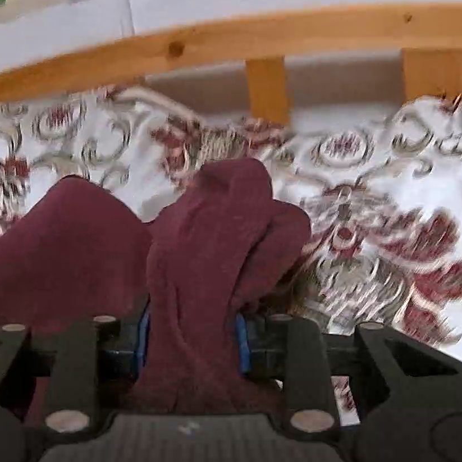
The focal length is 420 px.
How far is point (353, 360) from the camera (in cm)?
8.2
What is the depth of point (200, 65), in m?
0.499
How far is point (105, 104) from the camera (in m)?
0.513
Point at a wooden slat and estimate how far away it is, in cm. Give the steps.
Pixel: (269, 100)
Edge pixels: (249, 95), (287, 90)
Span in the image = sqrt((287 - 249)^2 + (95 - 90)^2) = 38 px
Actual span ≈ 4.6 cm
Depth = focal length * actual span / span in the image = 420 * 4.6 / 38 = 50.8 cm
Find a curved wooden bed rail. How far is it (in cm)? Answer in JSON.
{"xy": [446, 42], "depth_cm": 39.0}
